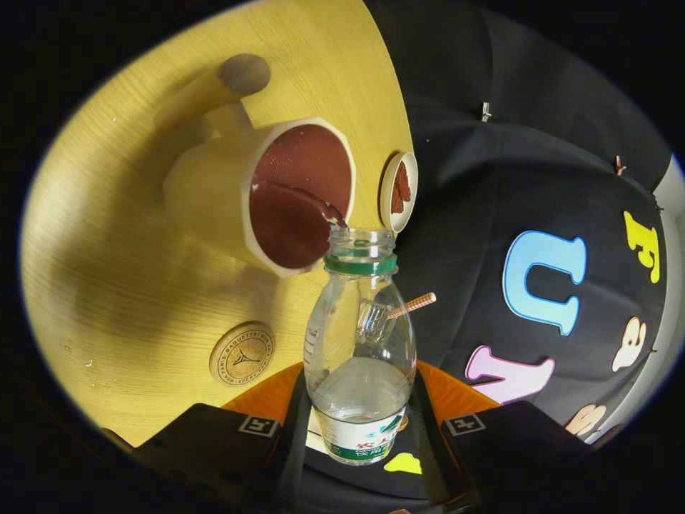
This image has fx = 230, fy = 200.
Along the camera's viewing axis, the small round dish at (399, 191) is 498mm out.
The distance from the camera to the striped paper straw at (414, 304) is 283mm.
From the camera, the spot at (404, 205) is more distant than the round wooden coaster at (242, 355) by 357mm.
